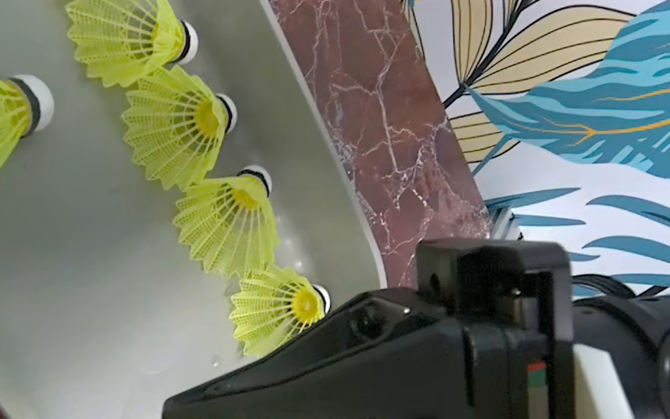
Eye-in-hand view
Now determine: the grey storage box at (x=21, y=247) or point (x=181, y=318), which is farther from the camera? Reply in plain English. Point (x=181, y=318) is further.
Depth-wise, which is further back, point (x=80, y=216) or point (x=496, y=64)? Reply in plain English. Looks like point (x=496, y=64).
Looking at this photo, is point (x=501, y=50) or point (x=73, y=313) farther from where the picture was taken? Reply in plain English. Point (x=501, y=50) lies farther out.
How far is it from point (x=243, y=300) over to point (x=496, y=64)? Reply in plain English. Approximately 48.8 cm.
Checking: how far is point (x=243, y=300) from my camera right now? Reply in plain English. Point (x=243, y=300) sits about 36.1 cm away.
Does point (x=591, y=52) sit beyond the 150 cm mark from the camera? (yes/no) no
how far is point (x=181, y=318) from the grey storage box at (x=21, y=247) in real life
Reply in plain English. Roughly 10.0 cm in a straight line.
What distance is there between point (x=591, y=52) and point (x=501, y=50)? Reply in plain English. 9.6 cm
